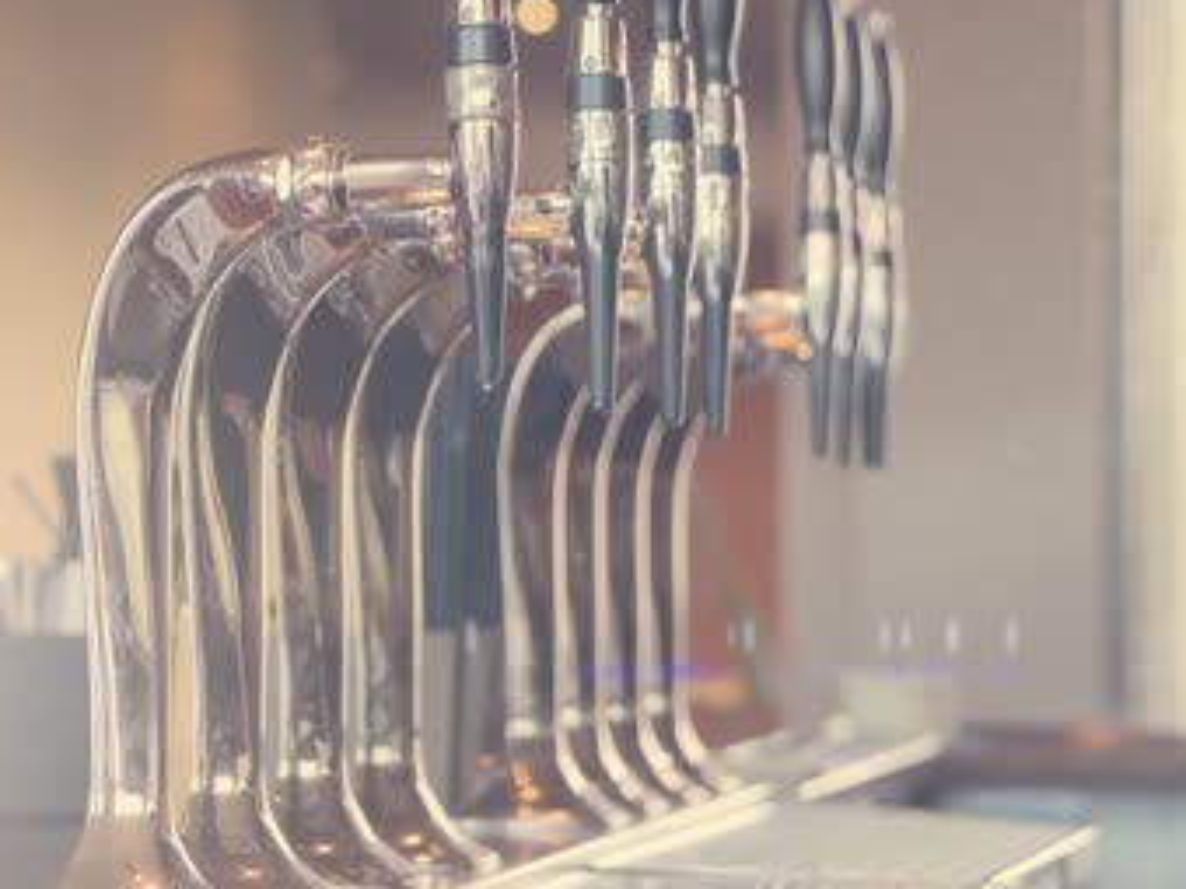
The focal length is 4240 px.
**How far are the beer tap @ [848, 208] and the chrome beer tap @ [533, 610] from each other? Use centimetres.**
Best guess: 34.3 cm.

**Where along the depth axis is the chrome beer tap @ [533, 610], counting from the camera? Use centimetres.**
Depth: 248.7 cm.

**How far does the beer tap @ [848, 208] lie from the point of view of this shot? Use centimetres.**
Approximately 263.3 cm.

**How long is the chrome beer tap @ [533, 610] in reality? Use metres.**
Best guess, 0.317 m.

